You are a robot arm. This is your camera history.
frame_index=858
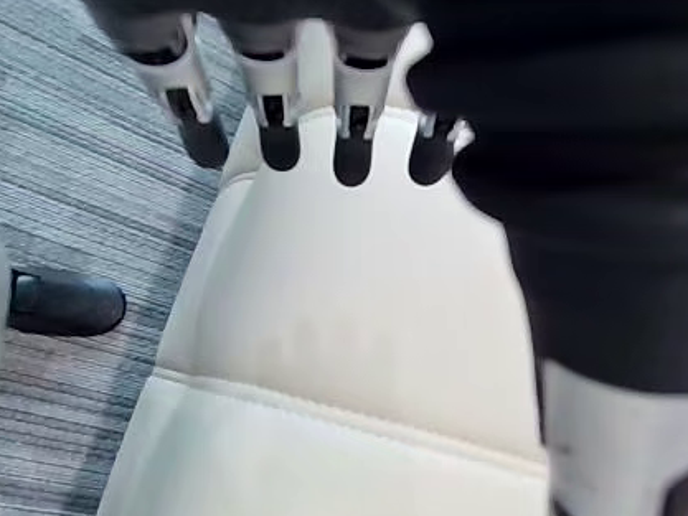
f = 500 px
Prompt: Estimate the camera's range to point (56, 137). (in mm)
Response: About 532 mm from the camera.

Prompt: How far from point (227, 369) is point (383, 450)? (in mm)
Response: 90 mm or so.

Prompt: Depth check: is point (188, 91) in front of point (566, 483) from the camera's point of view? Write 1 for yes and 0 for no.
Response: 0

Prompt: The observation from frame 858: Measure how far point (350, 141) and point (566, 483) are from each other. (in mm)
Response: They're about 122 mm apart.

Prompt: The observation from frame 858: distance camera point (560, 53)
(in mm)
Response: Looks like 47 mm.

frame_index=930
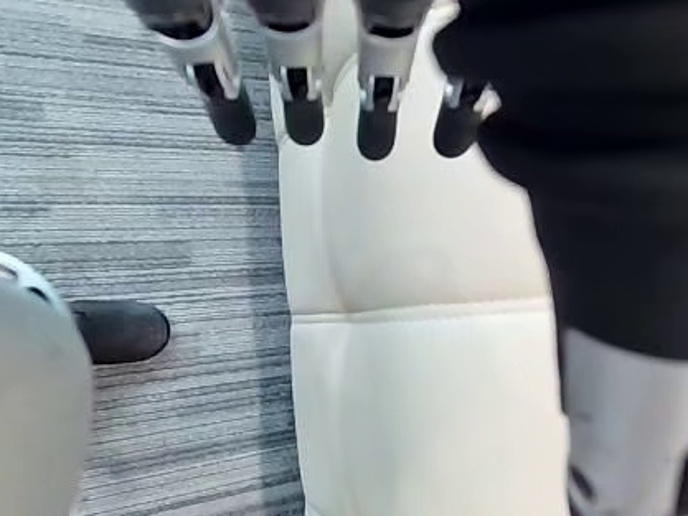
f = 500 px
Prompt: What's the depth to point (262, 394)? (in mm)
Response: Approximately 576 mm.

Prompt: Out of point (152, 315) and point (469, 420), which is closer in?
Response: Point (469, 420) is nearer the lens.

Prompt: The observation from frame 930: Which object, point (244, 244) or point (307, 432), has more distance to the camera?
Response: The farther one is point (244, 244).

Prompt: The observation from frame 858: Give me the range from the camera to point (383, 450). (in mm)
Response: It's roughly 229 mm from the lens.

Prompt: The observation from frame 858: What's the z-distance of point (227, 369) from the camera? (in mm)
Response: Depth: 259 mm.

